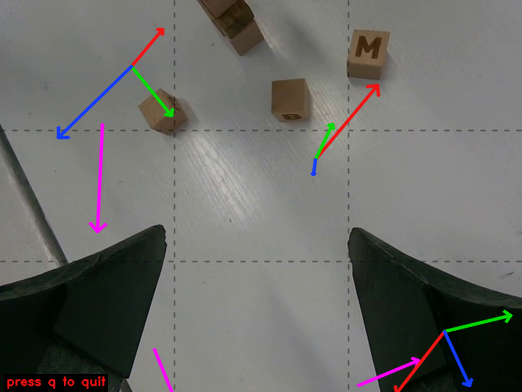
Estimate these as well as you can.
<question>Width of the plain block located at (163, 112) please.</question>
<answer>3.8 cm</answer>
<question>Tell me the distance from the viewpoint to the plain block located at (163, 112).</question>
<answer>30.9 cm</answer>
